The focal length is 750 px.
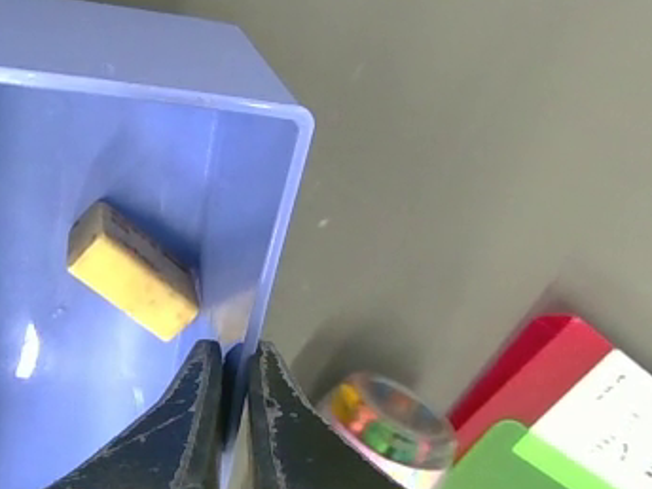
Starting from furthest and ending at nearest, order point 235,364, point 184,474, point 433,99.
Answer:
point 433,99
point 235,364
point 184,474

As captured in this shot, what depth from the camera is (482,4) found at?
238mm

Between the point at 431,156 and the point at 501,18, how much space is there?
4.8 centimetres

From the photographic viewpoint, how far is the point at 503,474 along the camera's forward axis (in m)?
0.288

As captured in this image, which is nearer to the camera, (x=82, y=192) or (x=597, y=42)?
(x=82, y=192)

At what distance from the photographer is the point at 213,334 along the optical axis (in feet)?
0.543

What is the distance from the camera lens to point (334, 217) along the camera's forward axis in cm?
24.7

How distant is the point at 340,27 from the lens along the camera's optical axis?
228 mm

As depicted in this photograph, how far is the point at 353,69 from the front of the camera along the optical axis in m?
0.233

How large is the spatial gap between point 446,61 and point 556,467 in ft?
0.527

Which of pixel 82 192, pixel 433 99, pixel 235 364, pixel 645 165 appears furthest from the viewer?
pixel 645 165

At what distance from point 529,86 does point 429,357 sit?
0.328ft

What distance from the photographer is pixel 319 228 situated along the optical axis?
24.7 cm

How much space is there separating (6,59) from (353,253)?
0.514ft

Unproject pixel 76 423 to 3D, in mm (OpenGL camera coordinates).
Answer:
(-73, -52, -211)

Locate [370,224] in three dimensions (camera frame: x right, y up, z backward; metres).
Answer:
(0.014, 0.007, -0.251)

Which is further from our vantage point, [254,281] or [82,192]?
[82,192]

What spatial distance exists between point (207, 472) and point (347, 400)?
0.161m

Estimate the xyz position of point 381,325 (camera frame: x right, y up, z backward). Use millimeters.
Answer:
(19, -28, -264)

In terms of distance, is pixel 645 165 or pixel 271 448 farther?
pixel 645 165

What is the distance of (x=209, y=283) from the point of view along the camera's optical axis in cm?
17.8

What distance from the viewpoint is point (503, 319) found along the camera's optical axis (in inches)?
10.91

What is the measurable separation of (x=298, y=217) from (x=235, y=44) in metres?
0.087
